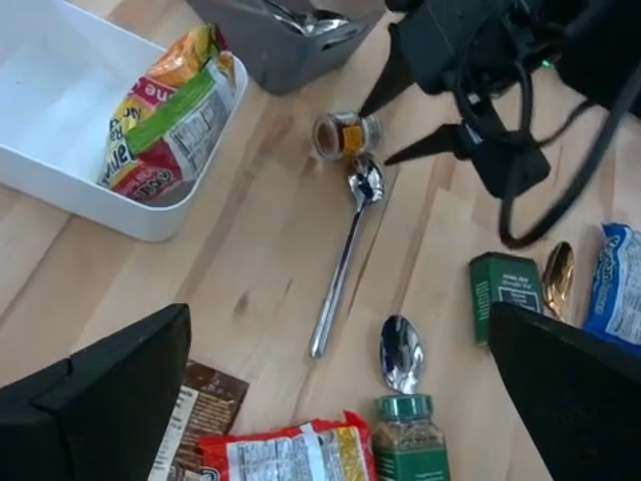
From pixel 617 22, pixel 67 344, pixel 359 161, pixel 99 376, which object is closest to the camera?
pixel 99 376

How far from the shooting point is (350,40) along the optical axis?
0.41m

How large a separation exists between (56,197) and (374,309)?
25.7 cm

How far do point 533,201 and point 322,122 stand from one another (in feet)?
0.85

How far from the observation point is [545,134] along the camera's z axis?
1.753ft

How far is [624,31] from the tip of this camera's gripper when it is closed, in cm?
20.0

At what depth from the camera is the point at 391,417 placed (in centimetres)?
31.1

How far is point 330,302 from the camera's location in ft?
1.18

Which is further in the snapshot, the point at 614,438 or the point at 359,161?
the point at 359,161

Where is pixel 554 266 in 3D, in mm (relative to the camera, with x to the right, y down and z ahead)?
(229, 26, 431)

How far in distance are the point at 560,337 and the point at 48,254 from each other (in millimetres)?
321

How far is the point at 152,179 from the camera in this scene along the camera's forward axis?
25.9 cm

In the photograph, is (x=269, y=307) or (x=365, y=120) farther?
(x=365, y=120)

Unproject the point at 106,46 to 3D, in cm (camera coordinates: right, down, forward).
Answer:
(-16.7, -15.1, 32.8)

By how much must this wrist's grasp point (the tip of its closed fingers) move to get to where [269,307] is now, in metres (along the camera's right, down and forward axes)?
(-0.046, 0.033, 0.231)

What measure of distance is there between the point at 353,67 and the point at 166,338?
43.1 cm

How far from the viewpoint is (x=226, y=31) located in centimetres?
39.8

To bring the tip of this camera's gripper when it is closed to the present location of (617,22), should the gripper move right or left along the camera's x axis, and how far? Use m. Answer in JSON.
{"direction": "right", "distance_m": 0.130}

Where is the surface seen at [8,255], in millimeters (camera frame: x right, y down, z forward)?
(-216, 11, 288)

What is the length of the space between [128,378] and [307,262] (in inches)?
11.46

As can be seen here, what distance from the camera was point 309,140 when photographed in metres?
0.41

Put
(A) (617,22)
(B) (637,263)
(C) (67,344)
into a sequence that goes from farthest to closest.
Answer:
(B) (637,263)
(C) (67,344)
(A) (617,22)

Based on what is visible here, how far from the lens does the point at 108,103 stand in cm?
34.8

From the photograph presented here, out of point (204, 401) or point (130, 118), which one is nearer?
point (130, 118)

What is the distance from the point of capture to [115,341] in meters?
0.08

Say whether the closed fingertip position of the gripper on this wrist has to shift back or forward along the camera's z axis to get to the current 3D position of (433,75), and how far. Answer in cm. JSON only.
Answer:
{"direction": "forward", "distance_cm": 14.9}

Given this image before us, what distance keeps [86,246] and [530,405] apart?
30.7cm
